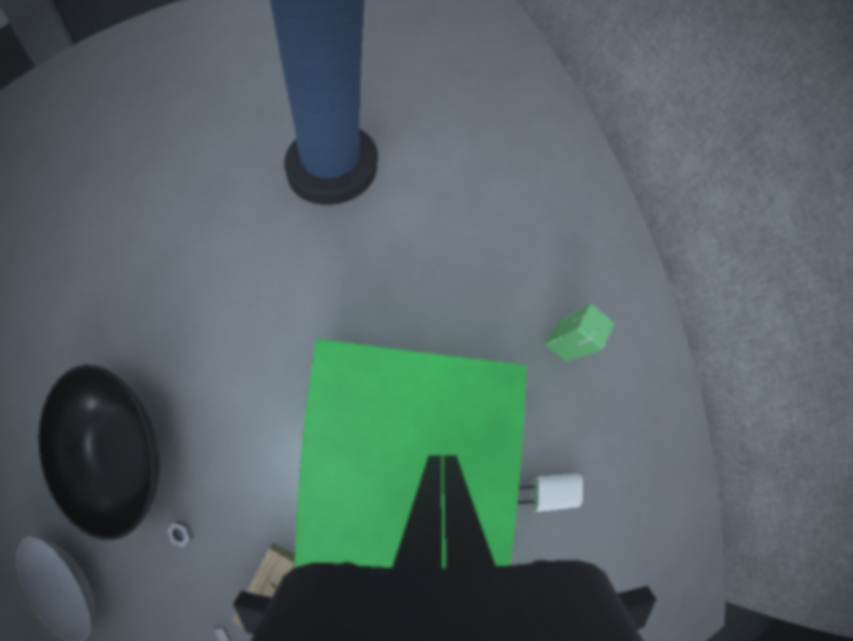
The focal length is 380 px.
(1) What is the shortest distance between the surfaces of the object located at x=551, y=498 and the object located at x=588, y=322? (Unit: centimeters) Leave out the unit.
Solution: 10.1
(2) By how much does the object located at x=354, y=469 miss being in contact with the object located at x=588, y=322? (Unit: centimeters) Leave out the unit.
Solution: 4.8
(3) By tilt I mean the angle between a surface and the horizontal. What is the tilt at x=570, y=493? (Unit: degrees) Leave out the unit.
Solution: 1
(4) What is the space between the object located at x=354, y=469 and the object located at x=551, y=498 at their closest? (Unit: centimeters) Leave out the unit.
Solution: 1.4
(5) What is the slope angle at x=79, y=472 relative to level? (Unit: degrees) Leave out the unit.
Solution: 45
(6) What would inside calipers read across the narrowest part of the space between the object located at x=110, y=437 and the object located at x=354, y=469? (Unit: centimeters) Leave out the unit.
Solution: 11.2
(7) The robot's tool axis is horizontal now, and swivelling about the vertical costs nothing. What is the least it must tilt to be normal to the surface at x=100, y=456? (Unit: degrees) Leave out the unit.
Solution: 87
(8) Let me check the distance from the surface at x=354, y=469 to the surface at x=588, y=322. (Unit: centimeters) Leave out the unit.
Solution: 20.0
